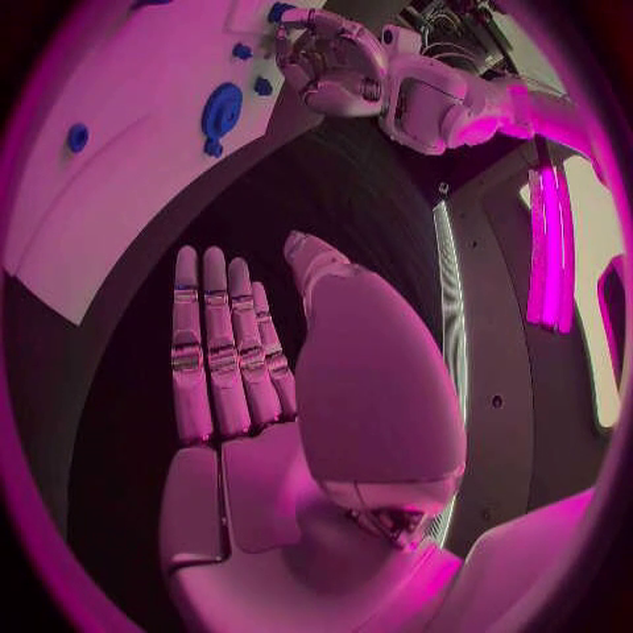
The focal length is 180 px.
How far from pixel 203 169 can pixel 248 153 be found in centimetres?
15.6

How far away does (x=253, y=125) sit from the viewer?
0.764ft

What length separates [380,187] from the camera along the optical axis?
133.6 centimetres

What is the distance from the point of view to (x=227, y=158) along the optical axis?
10.14 inches

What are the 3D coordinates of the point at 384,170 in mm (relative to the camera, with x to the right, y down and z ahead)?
(765, -1214, 1527)

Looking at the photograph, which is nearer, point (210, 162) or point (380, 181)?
point (210, 162)

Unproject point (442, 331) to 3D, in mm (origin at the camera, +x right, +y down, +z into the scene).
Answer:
(1119, 107, 1269)

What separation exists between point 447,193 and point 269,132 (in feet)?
9.353

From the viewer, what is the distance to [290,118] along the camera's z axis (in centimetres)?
35.1

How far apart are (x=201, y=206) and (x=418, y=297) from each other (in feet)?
4.484

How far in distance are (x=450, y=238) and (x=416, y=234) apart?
0.664 m

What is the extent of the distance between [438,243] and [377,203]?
1.169 m

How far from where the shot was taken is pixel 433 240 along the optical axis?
1732 millimetres

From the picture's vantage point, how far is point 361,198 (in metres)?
1.118

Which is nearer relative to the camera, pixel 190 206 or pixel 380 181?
pixel 190 206

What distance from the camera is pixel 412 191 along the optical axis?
181.9 cm

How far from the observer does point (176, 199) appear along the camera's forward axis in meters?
0.200

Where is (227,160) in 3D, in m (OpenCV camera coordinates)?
(-0.155, -0.232, 0.261)

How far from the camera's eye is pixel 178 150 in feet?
0.432

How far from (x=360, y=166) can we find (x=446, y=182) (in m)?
1.734
